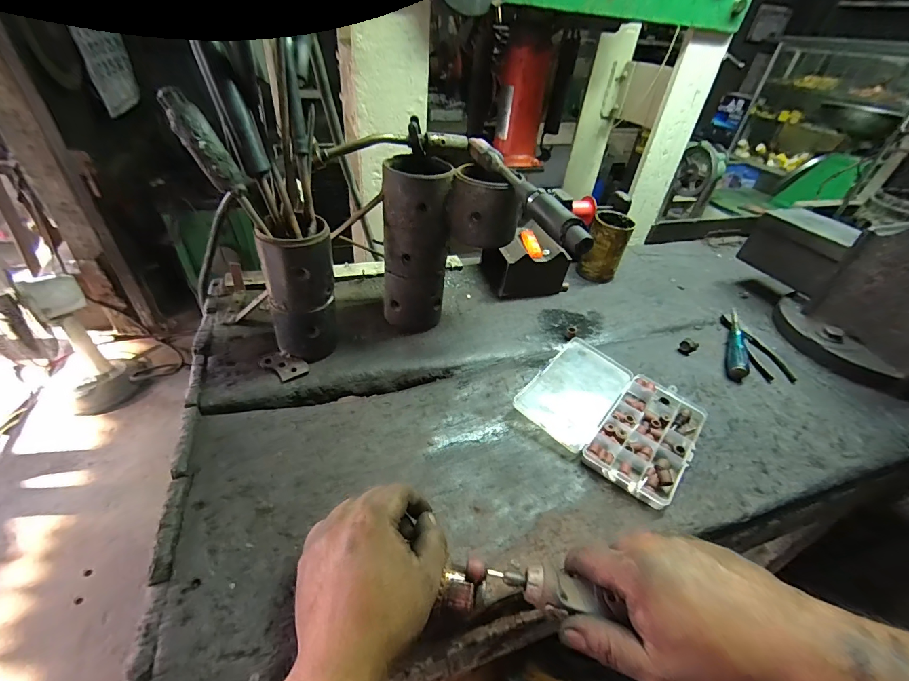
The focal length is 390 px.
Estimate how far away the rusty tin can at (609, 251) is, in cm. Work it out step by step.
Opposite edges: (618, 212), (592, 282)
True size parallel to the image plane ≈ 14.5 cm
Apparent size = √((618 - 592)² + (282 - 212)²) = 75 px
Distance from the camera = focal length · true size / apparent size = 390 · 14.5 / 75 = 75.4 cm
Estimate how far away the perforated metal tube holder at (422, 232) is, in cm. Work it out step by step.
Opposite edges: (418, 155), (409, 334)
True size parallel to the image plane ≈ 25.4 cm
Apparent size = √((418 - 409)² + (334 - 155)²) = 179 px
Distance from the camera = focal length · true size / apparent size = 390 · 25.4 / 179 = 55.3 cm
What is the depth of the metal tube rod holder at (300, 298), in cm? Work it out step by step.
Opposite edges: (290, 239), (316, 361)
True size parallel to the image plane ≈ 15.7 cm
Apparent size = √((316 - 290)² + (361 - 239)²) = 125 px
Distance from the camera = focal length · true size / apparent size = 390 · 15.7 / 125 = 49.0 cm
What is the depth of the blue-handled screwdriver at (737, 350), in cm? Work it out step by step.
Opposite edges: (733, 308), (733, 381)
True size parallel to the image plane ≈ 11.9 cm
Apparent size = 381 - 308 = 73 px
Distance from the camera = focal length · true size / apparent size = 390 · 11.9 / 73 = 63.6 cm
